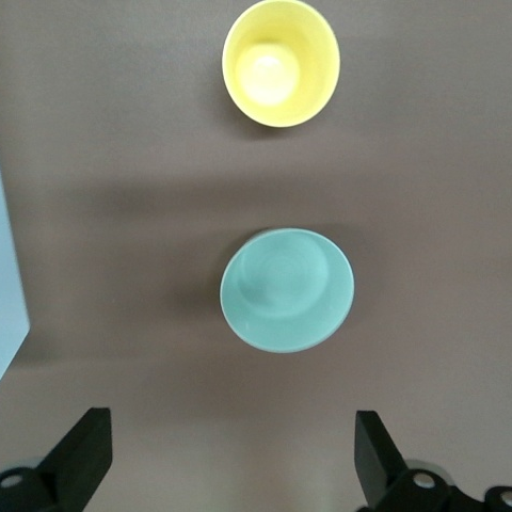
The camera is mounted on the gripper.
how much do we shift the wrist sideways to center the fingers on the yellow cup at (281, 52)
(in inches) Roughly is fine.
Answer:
right 1 inch
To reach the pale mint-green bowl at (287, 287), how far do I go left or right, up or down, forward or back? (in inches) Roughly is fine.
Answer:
right 1 inch, up 0 inches, forward 10 inches
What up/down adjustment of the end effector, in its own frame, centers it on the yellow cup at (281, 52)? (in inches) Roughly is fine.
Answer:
up 9 inches
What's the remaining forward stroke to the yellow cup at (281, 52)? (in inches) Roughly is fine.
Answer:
approx. 8 inches
